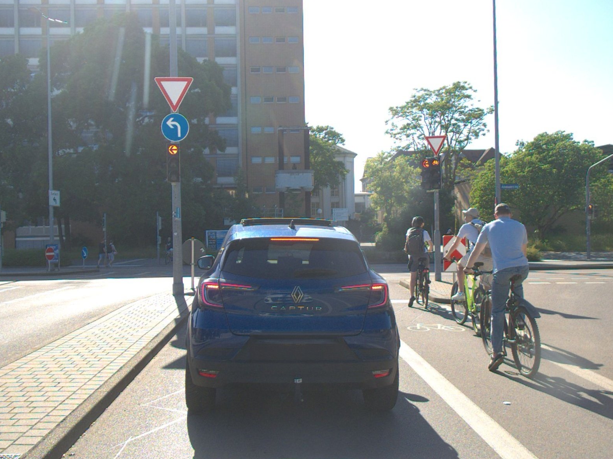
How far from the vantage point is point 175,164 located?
53.9 meters

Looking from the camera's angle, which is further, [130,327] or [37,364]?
[130,327]

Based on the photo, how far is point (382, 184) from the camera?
76639mm

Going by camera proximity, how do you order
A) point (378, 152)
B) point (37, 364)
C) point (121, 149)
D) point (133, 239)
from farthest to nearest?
point (378, 152)
point (133, 239)
point (121, 149)
point (37, 364)

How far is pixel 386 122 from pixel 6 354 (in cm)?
6475

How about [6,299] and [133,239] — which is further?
[133,239]

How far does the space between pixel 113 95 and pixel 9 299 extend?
123 ft

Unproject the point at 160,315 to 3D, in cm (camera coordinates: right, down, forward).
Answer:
(-240, 135, 1033)

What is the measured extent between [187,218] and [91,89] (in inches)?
485

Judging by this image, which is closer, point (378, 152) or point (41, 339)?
point (41, 339)

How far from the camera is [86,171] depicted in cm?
4835

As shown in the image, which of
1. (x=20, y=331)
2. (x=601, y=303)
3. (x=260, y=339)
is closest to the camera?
(x=260, y=339)

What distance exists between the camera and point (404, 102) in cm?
6733

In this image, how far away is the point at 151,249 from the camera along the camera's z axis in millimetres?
50826

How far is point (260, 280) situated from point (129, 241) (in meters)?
60.2

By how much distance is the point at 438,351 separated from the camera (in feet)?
26.5

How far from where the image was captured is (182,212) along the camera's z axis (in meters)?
52.7

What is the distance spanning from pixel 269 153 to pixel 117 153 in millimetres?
30983

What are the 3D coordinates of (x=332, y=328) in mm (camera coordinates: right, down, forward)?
(200, 731, 4891)

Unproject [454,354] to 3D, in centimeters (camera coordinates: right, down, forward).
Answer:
(182, 147, 785)

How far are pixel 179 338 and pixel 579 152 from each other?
39.3 meters

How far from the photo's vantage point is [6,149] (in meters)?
48.9

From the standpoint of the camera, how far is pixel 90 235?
6527cm
